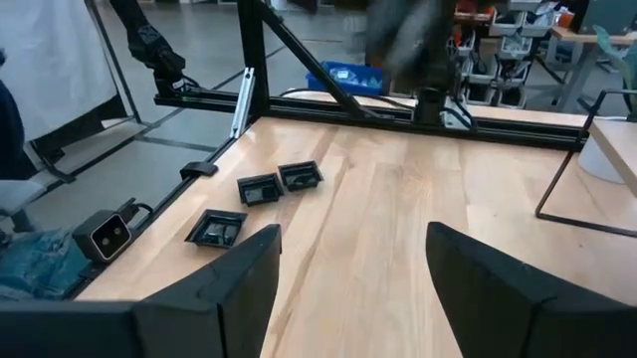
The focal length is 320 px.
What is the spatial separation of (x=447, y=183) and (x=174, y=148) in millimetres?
2236

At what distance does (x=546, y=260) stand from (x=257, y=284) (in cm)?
42.5

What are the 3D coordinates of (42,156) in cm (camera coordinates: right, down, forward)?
(-184.0, -16.3, 210.7)

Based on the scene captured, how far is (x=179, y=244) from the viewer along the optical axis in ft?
1.36

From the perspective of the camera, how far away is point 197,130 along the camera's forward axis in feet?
8.45

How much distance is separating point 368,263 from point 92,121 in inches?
105.89

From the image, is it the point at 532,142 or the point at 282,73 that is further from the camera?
the point at 282,73

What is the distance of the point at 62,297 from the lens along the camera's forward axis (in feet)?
1.15

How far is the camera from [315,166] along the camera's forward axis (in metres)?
0.53

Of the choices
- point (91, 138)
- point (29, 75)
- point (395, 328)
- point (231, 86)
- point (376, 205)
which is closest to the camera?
point (395, 328)

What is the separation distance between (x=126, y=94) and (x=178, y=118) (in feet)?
1.37

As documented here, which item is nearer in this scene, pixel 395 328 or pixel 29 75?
pixel 395 328

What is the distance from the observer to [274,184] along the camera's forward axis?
1.634 feet

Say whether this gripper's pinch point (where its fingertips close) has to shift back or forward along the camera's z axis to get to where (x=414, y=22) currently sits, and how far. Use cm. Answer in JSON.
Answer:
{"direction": "forward", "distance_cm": 7.6}

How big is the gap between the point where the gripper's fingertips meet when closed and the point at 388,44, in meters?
0.13

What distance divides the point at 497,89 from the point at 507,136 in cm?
166.6

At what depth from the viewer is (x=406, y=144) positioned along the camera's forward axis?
2.019 ft

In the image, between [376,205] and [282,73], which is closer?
[376,205]

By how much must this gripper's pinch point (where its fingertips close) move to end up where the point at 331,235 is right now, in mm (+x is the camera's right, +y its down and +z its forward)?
(5, 53, 314)

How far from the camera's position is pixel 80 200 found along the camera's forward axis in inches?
73.38

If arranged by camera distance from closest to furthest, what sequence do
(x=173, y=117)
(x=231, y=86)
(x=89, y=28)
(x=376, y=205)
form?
(x=376, y=205), (x=89, y=28), (x=173, y=117), (x=231, y=86)

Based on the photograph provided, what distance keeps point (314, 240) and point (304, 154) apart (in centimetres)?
21.7

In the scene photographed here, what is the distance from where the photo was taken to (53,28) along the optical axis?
1.95 m

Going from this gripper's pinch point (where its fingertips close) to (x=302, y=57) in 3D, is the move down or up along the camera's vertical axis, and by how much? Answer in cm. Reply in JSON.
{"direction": "up", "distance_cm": 26.3}

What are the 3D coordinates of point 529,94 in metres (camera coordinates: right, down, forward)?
(1.782, -0.735, 2.715)

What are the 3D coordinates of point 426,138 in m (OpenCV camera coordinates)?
(0.211, -0.084, 0.636)

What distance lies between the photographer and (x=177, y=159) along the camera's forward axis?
2.21m
